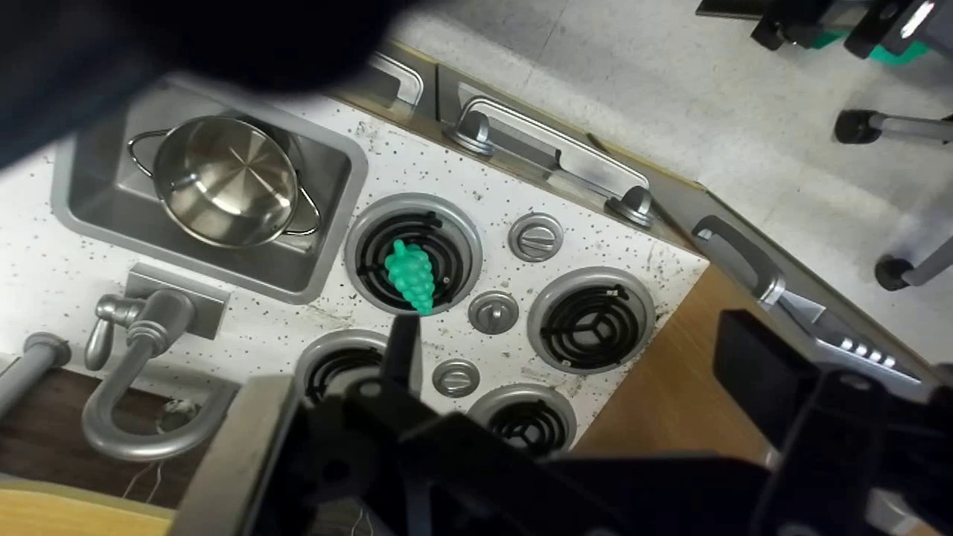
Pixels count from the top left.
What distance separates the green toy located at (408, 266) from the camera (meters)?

0.489 m

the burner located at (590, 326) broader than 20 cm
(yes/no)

No

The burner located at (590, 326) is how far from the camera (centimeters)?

57.2 cm

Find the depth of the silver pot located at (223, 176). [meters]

0.553 m

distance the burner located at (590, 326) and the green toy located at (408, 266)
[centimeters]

20.9 cm

